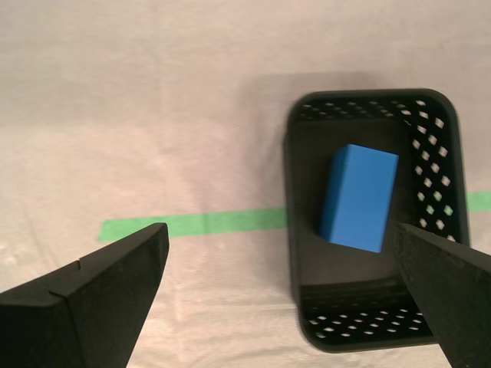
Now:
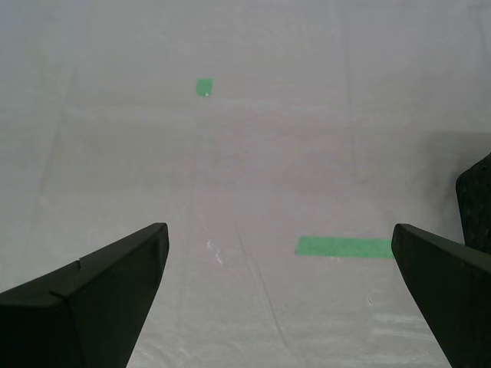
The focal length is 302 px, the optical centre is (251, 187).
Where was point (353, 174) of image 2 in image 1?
[161, 140]
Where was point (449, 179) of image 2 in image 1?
[273, 135]
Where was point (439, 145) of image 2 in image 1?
[265, 93]
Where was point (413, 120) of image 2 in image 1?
[236, 63]
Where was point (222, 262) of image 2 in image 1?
[15, 260]
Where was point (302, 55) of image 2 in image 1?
out of view
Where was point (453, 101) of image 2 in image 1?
[286, 33]
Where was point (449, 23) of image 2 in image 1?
out of view
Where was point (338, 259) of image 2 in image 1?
hidden
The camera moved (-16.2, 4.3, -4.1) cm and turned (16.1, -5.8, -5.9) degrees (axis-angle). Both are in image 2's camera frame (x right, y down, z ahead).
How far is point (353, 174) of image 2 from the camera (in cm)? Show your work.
Same point in image 1: (161, 140)
Lens distortion: small
Corrected for the turn = (161, 140) rotated by (-16.1, 5.8, 5.9) degrees = (195, 218)
Disparity in x = 195 - 353 = -158 px
Pixels from centre = 195 - 251 = -56 px
Depth = (focal length * move right - pixels from centre * move ahead) / disparity = (302 * (-16.2) - (-56) * (-4.1)) / (-158) = (-4892.4 - 229.6) / (-158) = -5122 / (-158) = 32.4 cm
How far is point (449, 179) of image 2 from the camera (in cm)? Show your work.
Same point in image 1: (273, 135)
Lens distortion: small
Corrected for the turn = (273, 135) rotated by (-16.1, 5.8, 5.9) degrees = (305, 224)
Disparity in x = 305 - 449 = -144 px
Pixels from centre = 305 - 251 = 54 px
Depth = (focal length * move right - pixels from centre * move ahead) / disparity = (302 * (-16.2) - 54 * (-4.1)) / (-144) = (-4892.4 - (-221.4)) / (-144) = -4671 / (-144) = 32.4 cm
